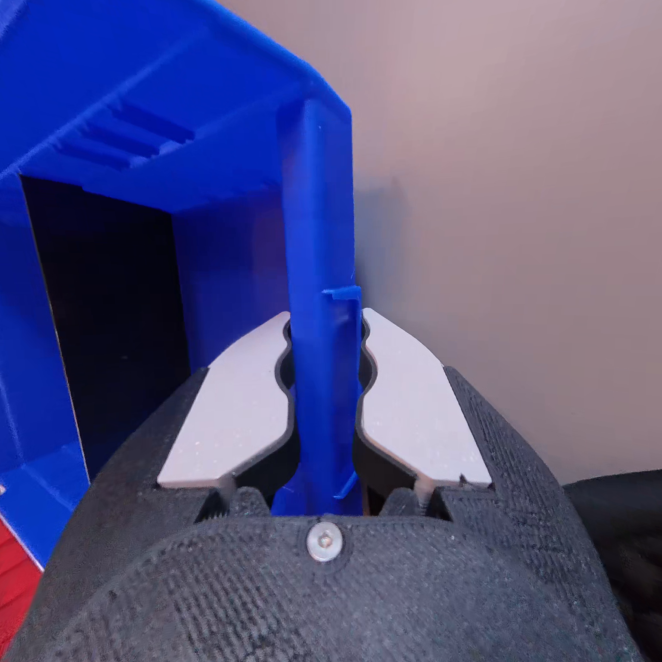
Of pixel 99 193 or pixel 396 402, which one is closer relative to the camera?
pixel 396 402

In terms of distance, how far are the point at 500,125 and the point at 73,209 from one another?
0.660ft

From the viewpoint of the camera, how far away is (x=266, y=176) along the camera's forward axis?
143 millimetres

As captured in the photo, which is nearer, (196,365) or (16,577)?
(196,365)

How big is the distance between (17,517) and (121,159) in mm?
248

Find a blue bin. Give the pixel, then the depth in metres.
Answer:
(123, 94), 0.090 metres

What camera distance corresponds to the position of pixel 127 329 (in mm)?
187

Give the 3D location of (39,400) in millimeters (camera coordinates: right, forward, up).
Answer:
(-259, 262, -62)

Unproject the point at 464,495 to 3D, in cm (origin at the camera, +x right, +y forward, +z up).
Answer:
(2.7, 6.1, -3.3)

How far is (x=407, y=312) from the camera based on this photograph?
0.451 feet

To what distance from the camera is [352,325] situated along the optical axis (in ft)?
0.385

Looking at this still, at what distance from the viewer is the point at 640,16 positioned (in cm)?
8.8

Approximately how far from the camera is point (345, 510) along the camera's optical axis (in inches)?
5.08

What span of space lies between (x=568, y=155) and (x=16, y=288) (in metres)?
0.365

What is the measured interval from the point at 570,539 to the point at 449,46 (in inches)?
5.99

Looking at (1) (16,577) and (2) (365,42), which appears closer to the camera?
(2) (365,42)

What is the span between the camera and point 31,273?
249 mm

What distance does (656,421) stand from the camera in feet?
0.330
